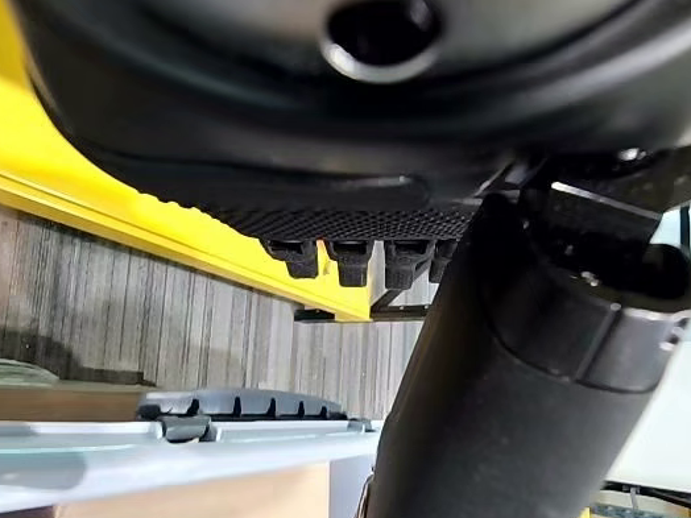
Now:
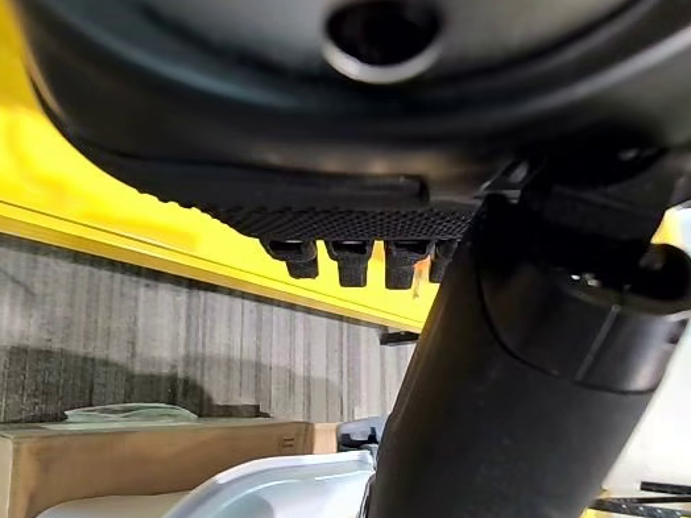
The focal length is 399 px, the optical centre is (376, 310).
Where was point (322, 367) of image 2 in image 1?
[224, 338]
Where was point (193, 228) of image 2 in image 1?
[50, 159]
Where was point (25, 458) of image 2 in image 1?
out of view
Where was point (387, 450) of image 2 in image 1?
on the gripper
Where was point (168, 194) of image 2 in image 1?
on the gripper
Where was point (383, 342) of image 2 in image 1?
[296, 318]
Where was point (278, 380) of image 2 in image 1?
[169, 347]
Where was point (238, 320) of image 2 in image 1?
[122, 277]
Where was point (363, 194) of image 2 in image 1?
on the gripper
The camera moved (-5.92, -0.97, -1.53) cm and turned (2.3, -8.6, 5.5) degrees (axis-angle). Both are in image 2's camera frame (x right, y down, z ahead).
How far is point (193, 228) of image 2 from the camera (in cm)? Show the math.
Match in image 1: (50, 159)
Lens distortion: small
Corrected for the turn = (50, 159) rotated by (-2.3, 8.6, -5.5) degrees = (132, 217)
Shift in x = 132 - 193 = -61 px
Pixels from centre = 132 - 376 = -244 px
Depth = (focal length × move right - pixels from centre × move ahead) / shift = (399 × (-5.92) - (-244) × (-1.53)) / (-61) = (-2362.08 - 373.32) / (-61) = -2735.4 / (-61) = 44.8 cm
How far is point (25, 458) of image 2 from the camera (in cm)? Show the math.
Match in image 1: out of view, so can't triangulate
Depth by eye ≈ 33.2 cm
